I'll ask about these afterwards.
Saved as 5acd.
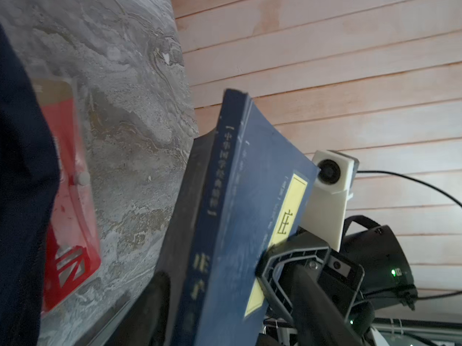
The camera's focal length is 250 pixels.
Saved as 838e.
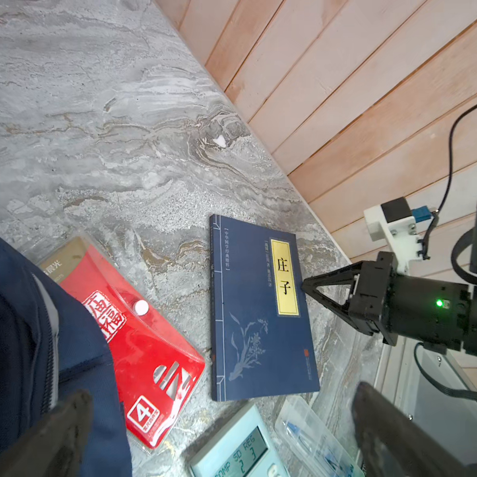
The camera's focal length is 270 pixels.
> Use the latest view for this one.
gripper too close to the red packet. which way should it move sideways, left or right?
right
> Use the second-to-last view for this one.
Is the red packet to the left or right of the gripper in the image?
left
